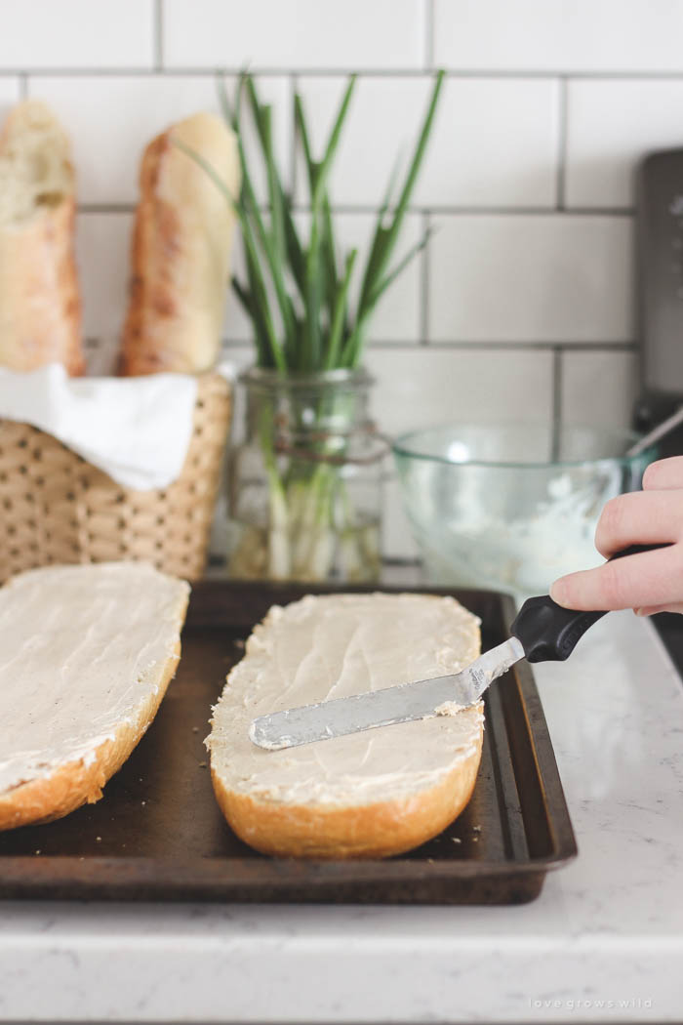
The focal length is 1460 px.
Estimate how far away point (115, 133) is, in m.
0.96
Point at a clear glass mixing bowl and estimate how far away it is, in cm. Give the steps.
Location: (512, 499)
Endpoints: (408, 515), (639, 480)
Apparent size = sqrt((639 - 408)^2 + (515 - 480)^2) = 234 px
Physical size ≈ 13.9 cm
Depth = focal length * physical size / apparent size = 1460 * 13.9 / 234 = 86.7 cm
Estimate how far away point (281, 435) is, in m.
0.90
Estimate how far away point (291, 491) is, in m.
0.90
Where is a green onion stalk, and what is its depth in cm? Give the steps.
Location: (307, 330)
Endpoints: (299, 97), (307, 576)
Apparent size = sqrt((307 - 299)^2 + (576 - 97)^2) = 479 px
Physical size ≈ 29.6 cm
Depth = focal length * physical size / apparent size = 1460 * 29.6 / 479 = 90.2 cm
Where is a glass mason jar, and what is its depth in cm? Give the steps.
Location: (307, 478)
Endpoints: (303, 579), (309, 374)
Apparent size = sqrt((309 - 303)^2 + (579 - 374)^2) = 205 px
Physical size ≈ 12.7 cm
Depth = focal length * physical size / apparent size = 1460 * 12.7 / 205 = 90.4 cm
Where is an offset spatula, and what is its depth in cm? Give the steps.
Location: (430, 695)
Endpoints: (258, 744), (661, 545)
Apparent size = sqrt((661 - 258)^2 + (744 - 545)^2) = 449 px
Physical size ≈ 20.7 cm
Depth = focal length * physical size / apparent size = 1460 * 20.7 / 449 = 67.3 cm
